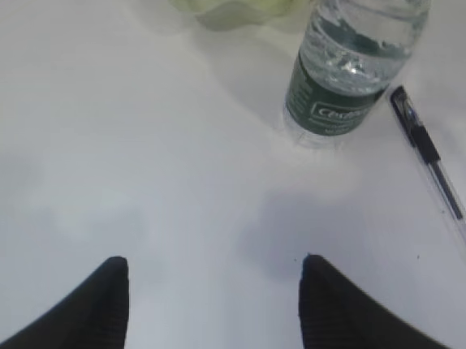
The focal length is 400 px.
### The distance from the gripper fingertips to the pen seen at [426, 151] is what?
approx. 0.250 m

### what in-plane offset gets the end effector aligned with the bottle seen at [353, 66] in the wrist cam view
0.076 m to the right / 0.052 m up

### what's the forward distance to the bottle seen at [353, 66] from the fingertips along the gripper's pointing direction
approx. 0.122 m

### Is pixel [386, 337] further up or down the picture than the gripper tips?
down

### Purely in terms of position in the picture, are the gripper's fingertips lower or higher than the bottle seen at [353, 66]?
lower

